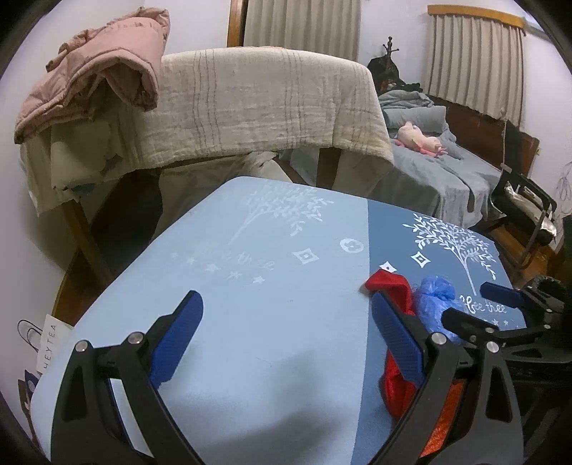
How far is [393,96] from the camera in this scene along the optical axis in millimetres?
1371

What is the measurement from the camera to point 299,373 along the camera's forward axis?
152 millimetres

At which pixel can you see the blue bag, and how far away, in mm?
(434, 304), 164 mm

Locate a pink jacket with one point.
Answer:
(92, 82)

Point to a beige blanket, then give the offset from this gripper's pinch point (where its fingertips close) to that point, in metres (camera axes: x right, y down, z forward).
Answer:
(257, 104), offset (-0.070, -0.338, 0.314)

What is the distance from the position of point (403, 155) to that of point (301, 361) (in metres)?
1.02

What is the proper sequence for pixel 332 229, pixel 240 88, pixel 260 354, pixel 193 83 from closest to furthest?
1. pixel 260 354
2. pixel 332 229
3. pixel 193 83
4. pixel 240 88

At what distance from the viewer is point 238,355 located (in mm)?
162

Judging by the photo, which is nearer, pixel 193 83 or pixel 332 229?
pixel 332 229

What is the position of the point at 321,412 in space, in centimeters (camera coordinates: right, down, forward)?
(2.6, 13.4, 12.5)

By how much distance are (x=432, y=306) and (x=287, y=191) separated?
11.89 inches

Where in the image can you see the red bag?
[393, 290]

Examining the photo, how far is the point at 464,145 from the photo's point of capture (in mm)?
1867

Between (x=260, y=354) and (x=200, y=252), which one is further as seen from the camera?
(x=200, y=252)

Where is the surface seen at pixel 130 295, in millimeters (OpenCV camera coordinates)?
(-175, 67, 193)

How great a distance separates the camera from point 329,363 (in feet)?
0.52

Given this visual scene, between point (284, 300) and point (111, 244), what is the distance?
3.803 ft

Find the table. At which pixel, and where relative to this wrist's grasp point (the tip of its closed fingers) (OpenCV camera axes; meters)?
(250,322), offset (-0.034, 0.045, 0.058)

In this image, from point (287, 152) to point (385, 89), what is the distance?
1799 millimetres

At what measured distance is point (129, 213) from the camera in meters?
1.13

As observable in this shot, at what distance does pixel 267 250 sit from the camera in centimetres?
26.8

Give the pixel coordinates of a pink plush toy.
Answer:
(422, 141)

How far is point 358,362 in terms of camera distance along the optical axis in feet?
0.52
